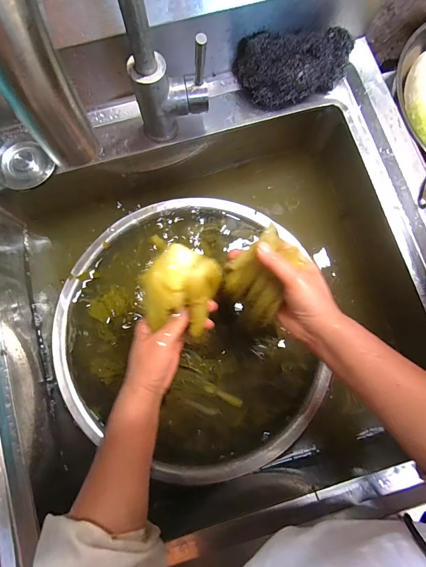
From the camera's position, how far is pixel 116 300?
524mm

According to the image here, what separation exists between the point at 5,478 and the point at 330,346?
414 mm

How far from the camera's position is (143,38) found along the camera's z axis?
30.8cm

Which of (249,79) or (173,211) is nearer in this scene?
(249,79)

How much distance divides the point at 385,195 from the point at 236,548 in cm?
50.2

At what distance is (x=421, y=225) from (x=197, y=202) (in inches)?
13.68

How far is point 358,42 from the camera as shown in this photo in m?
0.482

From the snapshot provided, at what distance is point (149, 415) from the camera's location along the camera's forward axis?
1.095ft

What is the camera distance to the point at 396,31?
542 millimetres

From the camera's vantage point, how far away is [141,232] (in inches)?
21.35

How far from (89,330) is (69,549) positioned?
1.013 ft

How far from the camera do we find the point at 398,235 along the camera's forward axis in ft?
1.412

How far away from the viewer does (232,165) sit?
0.568 meters

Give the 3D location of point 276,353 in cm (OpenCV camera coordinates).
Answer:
(10.6, 11.7, 51.0)

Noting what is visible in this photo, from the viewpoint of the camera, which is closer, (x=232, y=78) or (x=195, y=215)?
(x=232, y=78)

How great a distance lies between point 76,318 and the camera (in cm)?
51.1

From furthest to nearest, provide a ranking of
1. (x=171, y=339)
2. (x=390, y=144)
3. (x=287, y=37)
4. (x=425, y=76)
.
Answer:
(x=425, y=76), (x=390, y=144), (x=287, y=37), (x=171, y=339)

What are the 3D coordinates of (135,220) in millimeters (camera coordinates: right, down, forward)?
(-137, -111, 542)

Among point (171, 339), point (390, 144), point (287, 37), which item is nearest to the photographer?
point (171, 339)

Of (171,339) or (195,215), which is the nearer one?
(171,339)

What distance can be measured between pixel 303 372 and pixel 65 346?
39.5 cm

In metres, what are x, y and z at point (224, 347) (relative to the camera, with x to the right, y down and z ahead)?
(0.019, 0.107, 0.511)

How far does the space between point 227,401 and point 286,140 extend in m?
0.481
